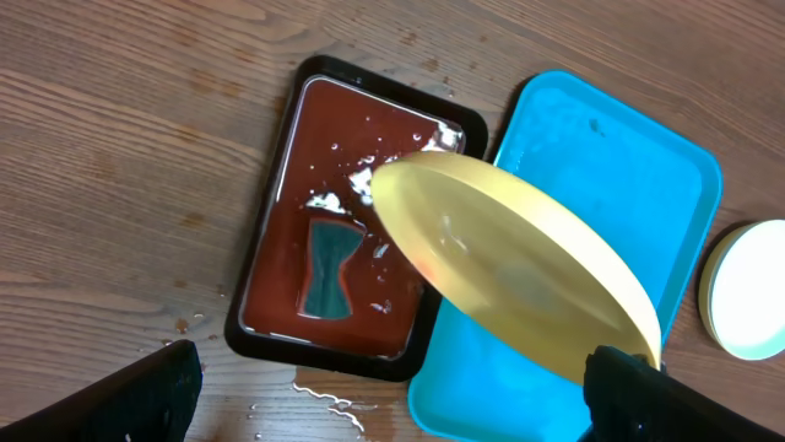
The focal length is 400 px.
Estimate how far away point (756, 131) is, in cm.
51.9
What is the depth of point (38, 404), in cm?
34.2
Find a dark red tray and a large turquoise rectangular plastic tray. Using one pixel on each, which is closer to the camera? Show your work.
Dark red tray: at (276, 246), depth ≈ 37.5 cm
Large turquoise rectangular plastic tray: at (613, 172), depth ≈ 46.3 cm
Compare the depths: 37.5 < 46.3
Closer: dark red tray
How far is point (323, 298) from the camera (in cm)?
38.3
